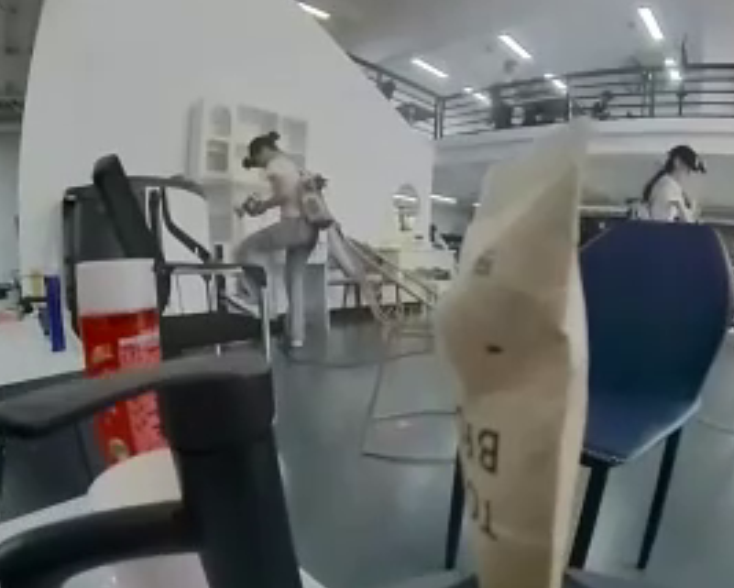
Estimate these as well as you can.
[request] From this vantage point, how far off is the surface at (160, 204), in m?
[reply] approx. 2.129 m
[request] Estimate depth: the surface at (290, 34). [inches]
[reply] approx. 151.0 in
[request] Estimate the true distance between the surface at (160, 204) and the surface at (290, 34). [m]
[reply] approx. 2.600 m
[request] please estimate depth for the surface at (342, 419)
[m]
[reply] approx. 1.812 m
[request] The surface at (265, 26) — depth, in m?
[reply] approx. 3.679 m
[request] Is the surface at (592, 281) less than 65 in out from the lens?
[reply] yes
